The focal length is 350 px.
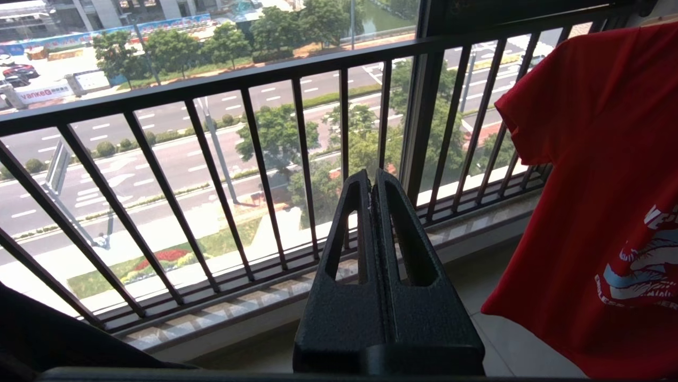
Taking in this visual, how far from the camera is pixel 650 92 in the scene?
0.41m

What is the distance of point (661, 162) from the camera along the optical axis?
42.9 centimetres

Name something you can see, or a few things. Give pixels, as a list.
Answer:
- garment (601,160)

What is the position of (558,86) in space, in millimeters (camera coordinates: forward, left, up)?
(452, -285, 135)

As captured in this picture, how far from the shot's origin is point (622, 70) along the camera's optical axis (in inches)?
16.13

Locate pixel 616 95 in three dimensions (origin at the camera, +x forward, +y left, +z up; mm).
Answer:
(427, -341, 117)

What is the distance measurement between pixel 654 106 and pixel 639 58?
60 mm

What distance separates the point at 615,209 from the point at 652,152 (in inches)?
3.33

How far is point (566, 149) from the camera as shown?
475 millimetres

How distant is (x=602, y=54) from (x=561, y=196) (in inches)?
7.41

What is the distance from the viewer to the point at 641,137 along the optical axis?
431mm

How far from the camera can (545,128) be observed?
478 millimetres

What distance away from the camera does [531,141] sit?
49.2 cm

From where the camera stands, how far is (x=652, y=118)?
42.0 centimetres
